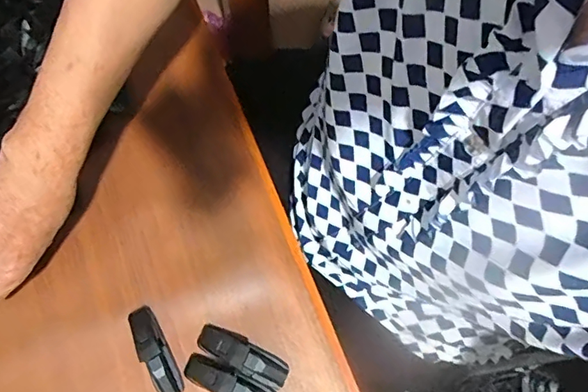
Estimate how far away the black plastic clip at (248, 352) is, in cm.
37.2
